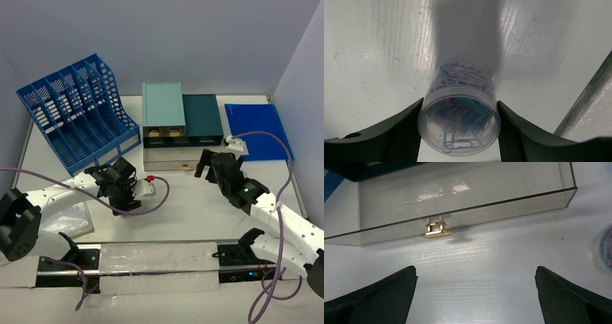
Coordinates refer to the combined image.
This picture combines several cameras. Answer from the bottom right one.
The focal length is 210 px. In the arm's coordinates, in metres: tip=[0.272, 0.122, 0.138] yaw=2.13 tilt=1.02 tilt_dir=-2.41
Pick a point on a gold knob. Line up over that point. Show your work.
Gold knob: pixel (436, 229)
Where the gripper would land: (507, 270)
Offset right in the image ~ -0.081 m
Offset up in the image ~ 0.052 m
Image right, in the arm's axes = (cos(yaw), sin(yaw)) = (cos(2.13), sin(2.13)) = (-0.531, 0.848)
Image up, in the arm's axes = (-sin(yaw), cos(yaw)) = (-0.848, -0.531)
Move = offset right * image right + offset up * image up = -0.081 * (-0.531, 0.848) + 0.052 * (-0.848, -0.531) = (-0.001, -0.096) m
New position = tip + move = (0.272, 0.122) + (-0.001, -0.096) = (0.271, 0.026) m
Distance to move = sqrt((-0.001)**2 + (-0.096)**2) = 0.096 m
Lined up already (within 0.02 m)? 0.096 >= 0.02, so no
